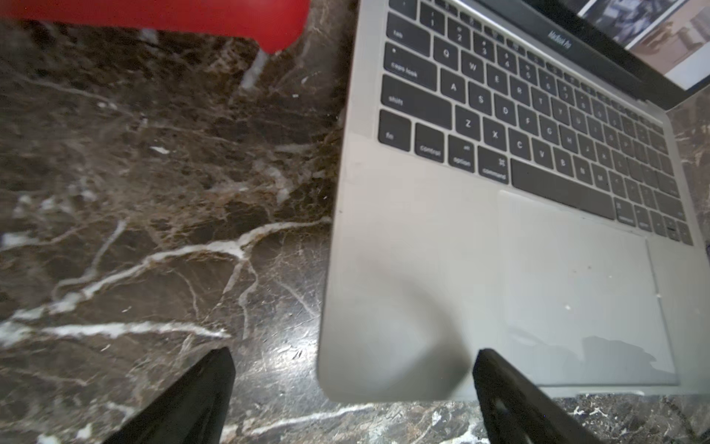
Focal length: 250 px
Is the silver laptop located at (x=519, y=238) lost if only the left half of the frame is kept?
Yes
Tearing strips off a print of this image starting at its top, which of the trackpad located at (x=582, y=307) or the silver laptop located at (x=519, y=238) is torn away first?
The silver laptop
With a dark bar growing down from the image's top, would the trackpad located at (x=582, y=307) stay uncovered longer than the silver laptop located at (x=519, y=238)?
Yes
